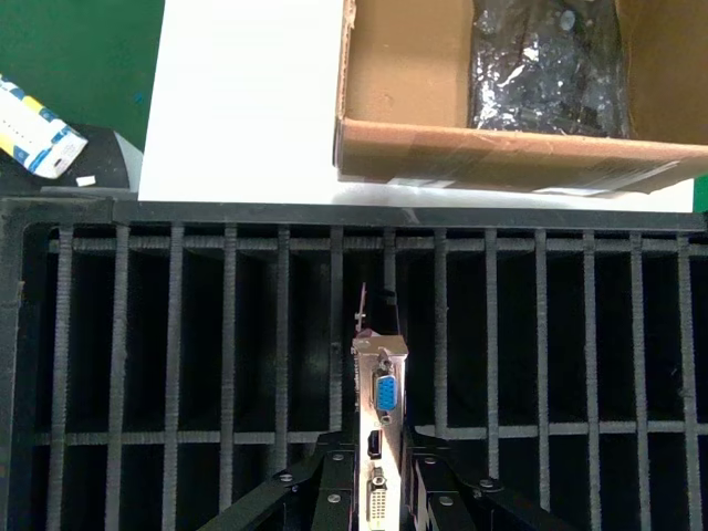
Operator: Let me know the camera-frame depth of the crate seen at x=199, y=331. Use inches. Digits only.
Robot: 13.5
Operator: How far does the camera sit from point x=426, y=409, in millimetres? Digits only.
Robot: 340
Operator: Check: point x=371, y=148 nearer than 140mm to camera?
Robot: no
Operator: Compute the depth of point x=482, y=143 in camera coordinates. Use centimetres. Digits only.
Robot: 30.8
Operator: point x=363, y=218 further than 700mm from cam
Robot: no
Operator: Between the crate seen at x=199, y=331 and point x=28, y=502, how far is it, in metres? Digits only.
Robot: 0.154
